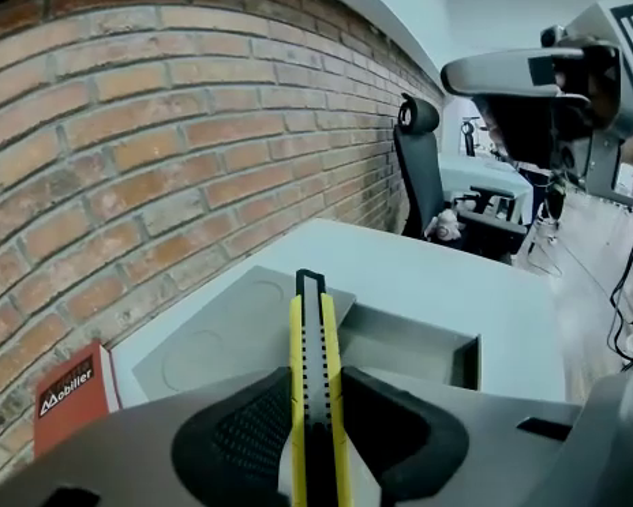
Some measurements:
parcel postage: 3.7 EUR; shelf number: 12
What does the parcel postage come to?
The parcel postage is 3.7 EUR.
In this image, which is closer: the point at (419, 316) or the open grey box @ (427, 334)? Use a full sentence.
When the point at (419, 316) and the open grey box @ (427, 334) are compared by distance to the camera, the closer is the open grey box @ (427, 334).
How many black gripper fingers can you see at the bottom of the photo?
There are two black gripper fingers.
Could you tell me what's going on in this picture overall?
A gripper with black fingers is holding a long yellow and black item above a white table. On the table are an open grey box and a red object with lettering on it, next to a brick wall. An office chair and more desks can be seen further back in the room.
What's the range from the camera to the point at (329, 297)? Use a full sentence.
From the lens, the point at (329, 297) is about 11.5 centimeters away.
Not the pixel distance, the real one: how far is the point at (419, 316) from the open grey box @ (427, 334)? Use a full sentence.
A straight line from the point at (419, 316) to the open grey box @ (427, 334) would be 4.4 centimeters long.
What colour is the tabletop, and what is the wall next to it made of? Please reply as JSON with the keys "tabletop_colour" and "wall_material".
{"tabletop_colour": "white", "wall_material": "brick"}
